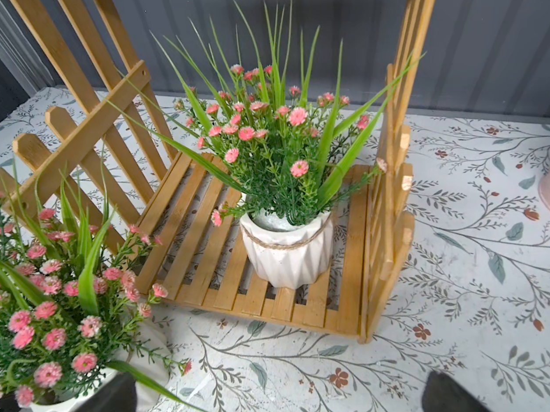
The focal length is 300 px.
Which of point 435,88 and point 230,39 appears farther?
point 230,39

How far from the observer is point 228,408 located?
0.845ft

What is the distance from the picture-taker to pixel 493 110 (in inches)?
19.16

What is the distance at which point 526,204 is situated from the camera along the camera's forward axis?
354mm

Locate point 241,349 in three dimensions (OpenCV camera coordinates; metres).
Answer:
(-0.033, 0.134, 0.289)

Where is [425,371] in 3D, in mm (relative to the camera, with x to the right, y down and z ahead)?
(138, 141, 256)

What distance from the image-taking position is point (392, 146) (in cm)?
22.5

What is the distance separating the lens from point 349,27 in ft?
1.53

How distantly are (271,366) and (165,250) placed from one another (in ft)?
0.57

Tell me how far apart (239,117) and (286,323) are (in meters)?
0.18

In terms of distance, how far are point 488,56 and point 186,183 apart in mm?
479

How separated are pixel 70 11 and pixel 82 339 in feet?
0.88

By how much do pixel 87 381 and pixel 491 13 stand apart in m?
0.58

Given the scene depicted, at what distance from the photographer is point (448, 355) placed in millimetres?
261

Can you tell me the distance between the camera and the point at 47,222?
9.12 inches

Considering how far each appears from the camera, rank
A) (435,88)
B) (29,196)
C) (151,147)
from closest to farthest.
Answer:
(29,196) < (151,147) < (435,88)

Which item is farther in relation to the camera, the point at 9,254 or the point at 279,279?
the point at 279,279

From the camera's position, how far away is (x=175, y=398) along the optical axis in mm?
247

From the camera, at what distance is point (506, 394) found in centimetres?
23.7

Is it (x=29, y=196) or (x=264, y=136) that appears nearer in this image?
(x=264, y=136)

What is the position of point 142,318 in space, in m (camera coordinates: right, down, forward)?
(-0.094, 0.075, 0.210)

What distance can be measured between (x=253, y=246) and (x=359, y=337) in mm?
128

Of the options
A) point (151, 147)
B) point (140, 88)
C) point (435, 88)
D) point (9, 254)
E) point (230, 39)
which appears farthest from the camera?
point (230, 39)
